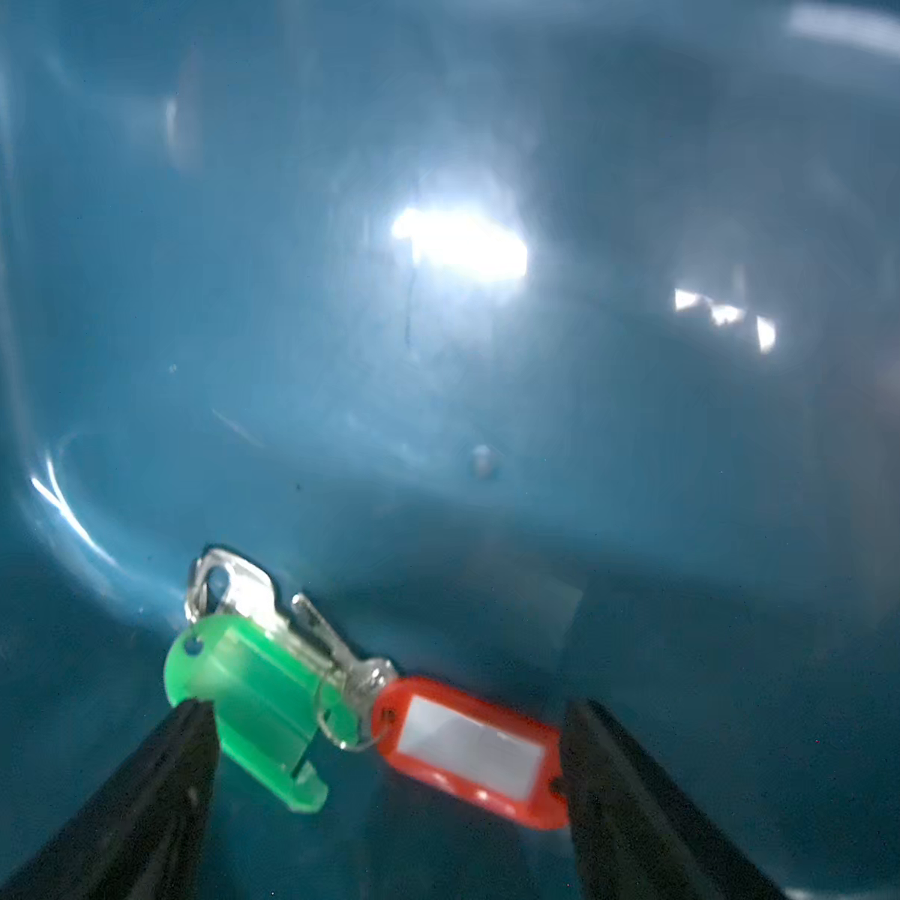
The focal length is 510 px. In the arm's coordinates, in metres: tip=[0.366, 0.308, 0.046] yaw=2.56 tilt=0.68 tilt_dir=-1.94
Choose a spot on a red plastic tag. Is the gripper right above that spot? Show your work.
Red plastic tag: pixel (472, 748)
Spot straight below the gripper: (401, 710)
Gap right in the image: about 0.015 m
Gap up in the image: about -0.006 m
Image right, in the arm's axes = (cos(yaw), sin(yaw)) = (cos(2.56), sin(2.56)) = (-0.836, 0.549)
Image up, in the arm's axes = (-sin(yaw), cos(yaw)) = (-0.549, -0.836)
Move = gap right * image right + gap up * image up = 0.015 * (-0.836, 0.549) + (-0.006) * (-0.549, -0.836) = (-0.009, 0.013) m
New position = tip + move = (0.366, 0.308) + (-0.009, 0.013) = (0.357, 0.321) m
Distance to move = sqrt((-0.009)^2 + 0.013^2) = 0.016 m
Lined up (within 0.02 m)? 0.016 < 0.02, so yes
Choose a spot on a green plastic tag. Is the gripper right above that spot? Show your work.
Green plastic tag: pixel (243, 695)
Spot straight below the gripper: (401, 710)
Gap right in the image: about -0.032 m
Gap up in the image: about 0.004 m
Image right, in the arm's axes = (cos(yaw), sin(yaw)) = (cos(2.56), sin(2.56)) = (-0.836, 0.549)
Image up, in the arm's axes = (-sin(yaw), cos(yaw)) = (-0.549, -0.836)
Move = gap right * image right + gap up * image up = -0.032 * (-0.836, 0.549) + 0.004 * (-0.549, -0.836) = (0.025, -0.021) m
New position = tip + move = (0.366, 0.308) + (0.025, -0.021) = (0.391, 0.287) m
Distance to move = sqrt(0.025^2 + (-0.021)^2) = 0.033 m
Lined up (within 0.02 m)? 0.033 >= 0.02, so no
